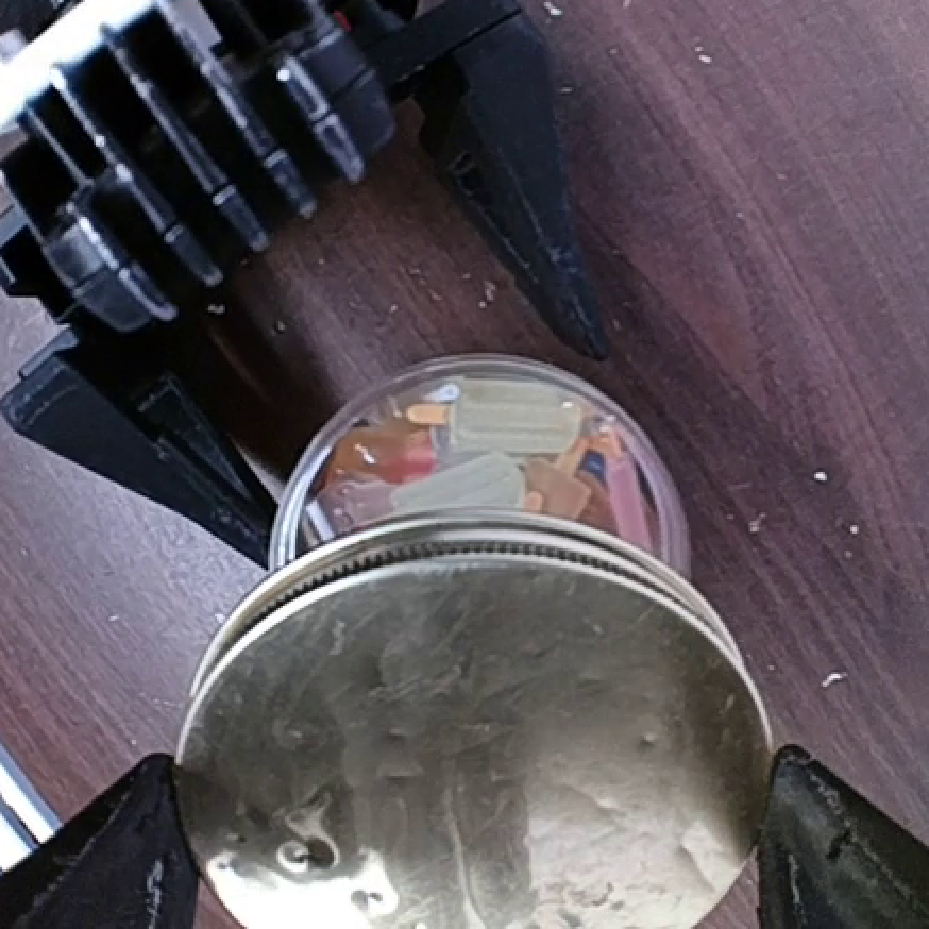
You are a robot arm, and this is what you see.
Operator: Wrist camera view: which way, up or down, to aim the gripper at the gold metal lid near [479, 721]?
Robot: up
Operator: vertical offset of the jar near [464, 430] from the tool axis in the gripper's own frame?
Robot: 1.0 inches up
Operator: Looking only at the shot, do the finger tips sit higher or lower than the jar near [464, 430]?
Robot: lower
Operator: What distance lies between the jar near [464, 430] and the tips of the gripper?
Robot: around 2.9 inches
